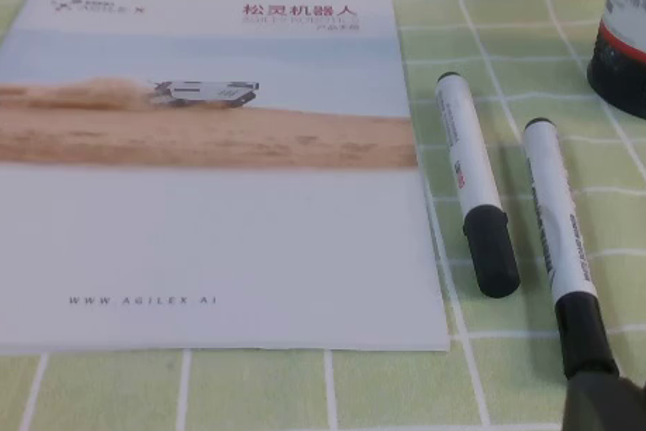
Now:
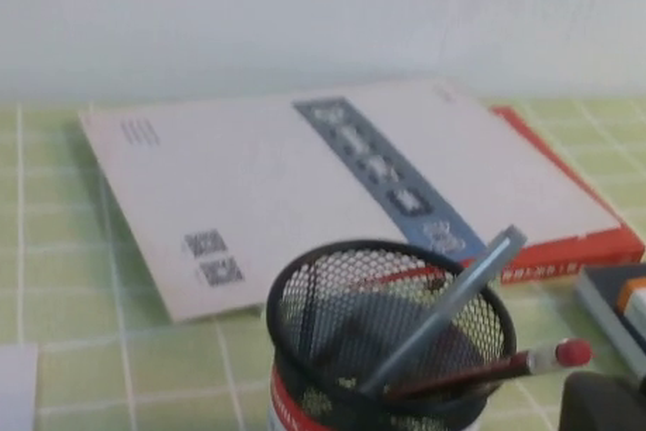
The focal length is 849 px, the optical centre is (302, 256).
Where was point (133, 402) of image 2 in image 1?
[473, 26]
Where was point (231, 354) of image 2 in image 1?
[553, 5]
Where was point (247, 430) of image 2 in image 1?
[572, 45]
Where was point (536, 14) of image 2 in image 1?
out of view
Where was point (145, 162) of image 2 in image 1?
out of view
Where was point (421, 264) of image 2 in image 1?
out of view
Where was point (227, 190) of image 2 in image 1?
out of view
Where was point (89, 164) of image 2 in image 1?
out of view
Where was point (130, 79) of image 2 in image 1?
out of view
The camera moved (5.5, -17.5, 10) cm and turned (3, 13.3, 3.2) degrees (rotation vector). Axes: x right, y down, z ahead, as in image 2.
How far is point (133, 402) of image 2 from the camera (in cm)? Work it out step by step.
Same point in image 1: (473, 26)
Lens distortion: small
Without the rotation = (473, 26) rotated by (-3, -13.3, -3.2) degrees = (261, 73)
Disparity in y = 73 - 402 = -329 px
Pixels from centre = 73 - 256 = -183 px
Depth = (focal length · move down - pixels from centre · move ahead) / disparity = (849 · (-17.5) - (-183) · 10) / (-329) = (-14857.5 - (-1830)) / (-329) = -13027.5 / (-329) = 39.6 cm
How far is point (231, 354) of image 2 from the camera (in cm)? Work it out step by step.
Same point in image 1: (553, 5)
Lens distortion: small
Without the rotation = (553, 5) rotated by (-3, -13.3, -3.2) degrees = (335, 54)
Disparity in y = 54 - 354 = -300 px
Pixels from centre = 54 - 256 = -202 px
Depth = (focal length · move down - pixels from centre · move ahead) / disparity = (849 · (-17.5) - (-202) · 10) / (-300) = (-14857.5 - (-2020)) / (-300) = -12837.5 / (-300) = 42.8 cm
